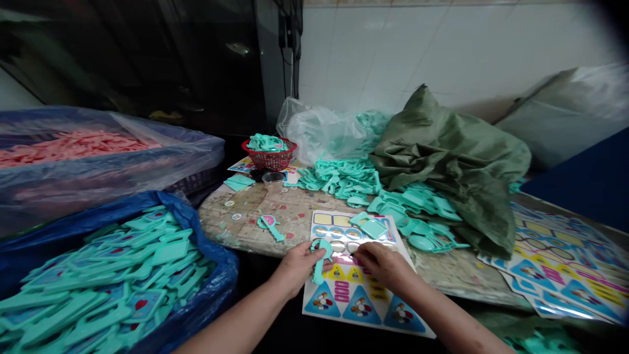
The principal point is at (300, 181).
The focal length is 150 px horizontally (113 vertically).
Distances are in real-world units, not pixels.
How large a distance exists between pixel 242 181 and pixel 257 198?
0.357 ft

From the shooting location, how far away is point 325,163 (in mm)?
581

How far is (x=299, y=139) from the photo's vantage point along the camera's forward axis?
51.3 centimetres

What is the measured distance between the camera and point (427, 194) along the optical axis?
1.492 ft

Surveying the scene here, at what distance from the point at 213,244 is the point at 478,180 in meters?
0.85

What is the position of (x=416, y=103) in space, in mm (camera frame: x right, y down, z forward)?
(523, -463, 693)

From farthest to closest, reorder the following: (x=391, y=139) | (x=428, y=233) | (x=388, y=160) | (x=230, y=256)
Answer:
(x=391, y=139), (x=388, y=160), (x=428, y=233), (x=230, y=256)

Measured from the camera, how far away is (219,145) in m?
0.68

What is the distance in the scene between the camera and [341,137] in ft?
2.02

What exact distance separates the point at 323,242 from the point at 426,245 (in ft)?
0.78

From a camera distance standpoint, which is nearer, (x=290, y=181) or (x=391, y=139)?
(x=290, y=181)

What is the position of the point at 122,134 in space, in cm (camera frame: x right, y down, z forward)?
(-89.3, -31.3, 77.2)

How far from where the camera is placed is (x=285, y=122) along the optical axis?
23.99 inches

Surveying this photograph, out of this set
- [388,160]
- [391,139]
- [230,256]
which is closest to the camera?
[230,256]

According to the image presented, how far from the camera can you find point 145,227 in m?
0.36

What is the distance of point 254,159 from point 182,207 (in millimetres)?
278

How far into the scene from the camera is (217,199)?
456 mm

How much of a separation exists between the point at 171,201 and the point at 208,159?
288 millimetres

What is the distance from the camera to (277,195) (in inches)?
19.08

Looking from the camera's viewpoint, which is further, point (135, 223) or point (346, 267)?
point (135, 223)

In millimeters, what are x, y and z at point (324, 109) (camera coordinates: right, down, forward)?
(84, -335, 544)

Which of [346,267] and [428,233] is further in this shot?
[428,233]

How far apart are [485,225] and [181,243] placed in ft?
2.38
